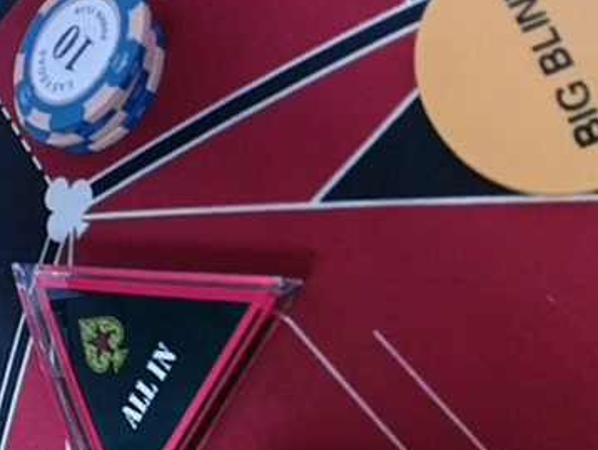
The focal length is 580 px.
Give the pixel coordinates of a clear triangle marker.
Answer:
(152, 375)

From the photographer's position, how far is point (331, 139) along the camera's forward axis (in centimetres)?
10.8

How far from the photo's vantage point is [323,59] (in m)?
0.111

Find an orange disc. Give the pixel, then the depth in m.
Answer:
[550, 64], 0.091 m

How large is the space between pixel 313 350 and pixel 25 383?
0.077 metres

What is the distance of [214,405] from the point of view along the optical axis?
4.16 inches

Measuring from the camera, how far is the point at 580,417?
84mm

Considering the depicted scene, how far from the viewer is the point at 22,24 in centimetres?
14.9

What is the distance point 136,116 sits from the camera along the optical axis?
12.4 centimetres

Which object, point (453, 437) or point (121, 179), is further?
point (121, 179)

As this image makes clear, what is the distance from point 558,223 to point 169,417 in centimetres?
8.1

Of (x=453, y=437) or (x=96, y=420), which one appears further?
(x=96, y=420)

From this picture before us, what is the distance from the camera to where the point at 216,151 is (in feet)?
0.383

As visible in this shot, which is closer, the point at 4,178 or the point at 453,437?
the point at 453,437

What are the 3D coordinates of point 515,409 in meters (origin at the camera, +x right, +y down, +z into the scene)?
(0.036, 0.030, 0.088)

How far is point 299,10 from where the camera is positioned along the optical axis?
0.376 ft

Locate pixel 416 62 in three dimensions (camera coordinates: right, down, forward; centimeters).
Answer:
(2.1, -2.9, 10.0)

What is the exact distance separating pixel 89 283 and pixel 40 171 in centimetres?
3.8

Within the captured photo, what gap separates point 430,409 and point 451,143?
0.150 ft
